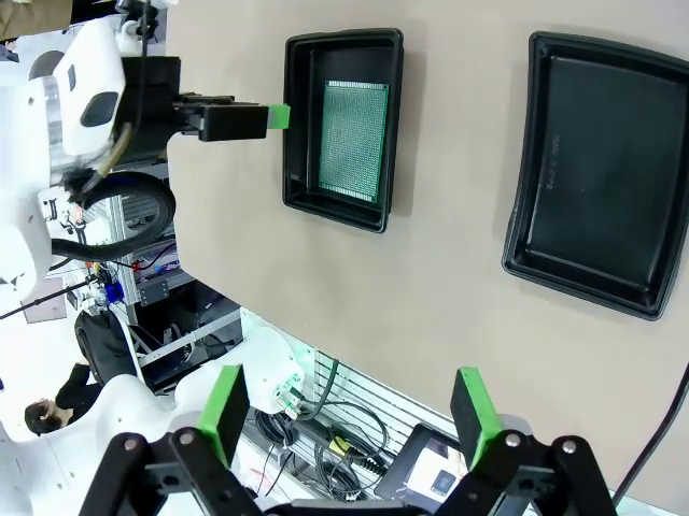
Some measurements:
Compare the spot at pixel x=598, y=208 with the spot at pixel x=415, y=167: which one is closer to the camera? Answer: the spot at pixel x=598, y=208
Find the depth of the spot at pixel x=490, y=281. Measure in cm. Answer: 33.5 cm
Determine whether the spot at pixel x=558, y=46 is positioned farther from the camera than the spot at pixel x=651, y=435. True or false? Answer: false
What distance is the spot at pixel x=595, y=282 from the camera at in cm? Answer: 25.6 cm
how far is it the spot at pixel x=598, y=208 to the spot at pixel x=595, y=282
Measure in cm. Answer: 5.8 cm
Camera-to-spot at pixel x=338, y=116 range in cm? Answer: 38.3 cm
Could you tell me how far apart the spot at pixel x=558, y=46 and the spot at pixel x=490, y=281 really are in cm? Answer: 21.1 cm
